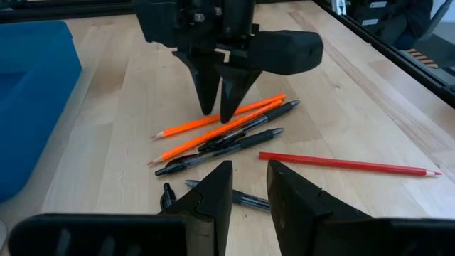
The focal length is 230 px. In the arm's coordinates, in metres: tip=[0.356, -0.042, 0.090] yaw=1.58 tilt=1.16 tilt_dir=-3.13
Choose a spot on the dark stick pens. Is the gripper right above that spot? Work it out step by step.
Dark stick pens: pixel (227, 145)
Spot straight below the gripper: (245, 246)
Offset right in the image ≈ -0.013 m
Offset up in the image ≈ 0.096 m
Image right, in the arm's axes = (cos(yaw), sin(yaw)) = (cos(1.58), sin(1.58)) = (-0.009, 1.000)
Image up, in the arm's axes = (-sin(yaw), cos(yaw)) = (-1.000, -0.009)
Move = offset right × image right + offset up × image up = -0.013 × (-0.009, 1.000) + 0.096 × (-1.000, -0.009) = (-0.096, -0.014) m
New position = tip + move = (0.356, -0.042) + (-0.096, -0.014) = (0.260, -0.056) m
Length of the move = √((-0.096)² + (-0.014)²) = 0.097 m
Lined up (within 0.02 m)? 0.097 ≥ 0.02, so no
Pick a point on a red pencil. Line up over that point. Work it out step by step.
Red pencil: pixel (349, 163)
Spot straight below the gripper: (245, 246)
Offset right in the image ≈ 0.107 m
Offset up in the image ≈ 0.074 m
Image right, in the arm's axes = (cos(yaw), sin(yaw)) = (cos(1.58), sin(1.58)) = (-0.009, 1.000)
Image up, in the arm's axes = (-sin(yaw), cos(yaw)) = (-1.000, -0.009)
Move = offset right × image right + offset up × image up = 0.107 × (-0.009, 1.000) + 0.074 × (-1.000, -0.009) = (-0.075, 0.106) m
New position = tip + move = (0.356, -0.042) + (-0.075, 0.106) = (0.281, 0.064) m
Length of the move = √((-0.075)² + 0.106²) = 0.130 m
Lined up before moving (within 0.02 m)? 0.130 ≥ 0.02, so no
